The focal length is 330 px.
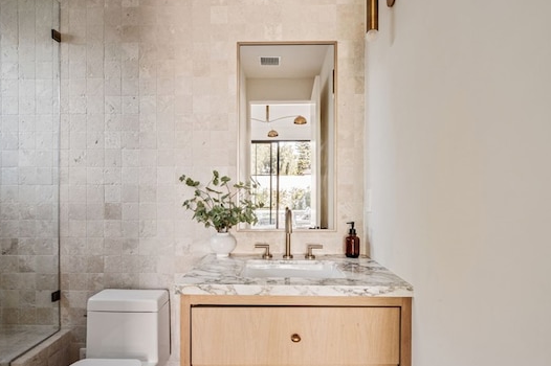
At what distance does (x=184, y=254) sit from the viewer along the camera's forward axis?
1.79 metres

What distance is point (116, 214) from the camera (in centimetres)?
180

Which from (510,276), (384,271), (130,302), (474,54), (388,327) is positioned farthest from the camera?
(130,302)

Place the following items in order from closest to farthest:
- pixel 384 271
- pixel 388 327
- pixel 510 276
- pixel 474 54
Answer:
1. pixel 510 276
2. pixel 474 54
3. pixel 388 327
4. pixel 384 271

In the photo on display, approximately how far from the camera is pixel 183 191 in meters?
1.80

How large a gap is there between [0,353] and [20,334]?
16cm

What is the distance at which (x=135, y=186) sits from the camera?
180 centimetres

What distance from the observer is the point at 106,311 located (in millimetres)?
1611

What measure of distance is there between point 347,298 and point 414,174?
48cm

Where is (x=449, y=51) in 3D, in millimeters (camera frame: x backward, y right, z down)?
(-869, 454, -341)

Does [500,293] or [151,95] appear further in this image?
[151,95]

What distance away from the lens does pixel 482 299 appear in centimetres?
71

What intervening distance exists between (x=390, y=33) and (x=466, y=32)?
2.04ft

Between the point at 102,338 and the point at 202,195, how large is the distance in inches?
33.7

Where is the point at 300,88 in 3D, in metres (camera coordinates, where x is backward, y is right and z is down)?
(-1.81, 0.13, -0.51)

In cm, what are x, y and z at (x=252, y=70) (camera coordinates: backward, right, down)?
(-183, -12, -61)

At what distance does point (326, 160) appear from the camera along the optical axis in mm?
1807

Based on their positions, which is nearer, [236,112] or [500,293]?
[500,293]

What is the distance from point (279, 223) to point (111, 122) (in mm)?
1062

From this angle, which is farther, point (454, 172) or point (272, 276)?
point (272, 276)

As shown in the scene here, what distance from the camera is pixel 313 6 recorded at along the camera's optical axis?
1.82 m

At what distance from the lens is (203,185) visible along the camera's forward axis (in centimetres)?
180

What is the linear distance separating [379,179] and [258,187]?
25.4 inches
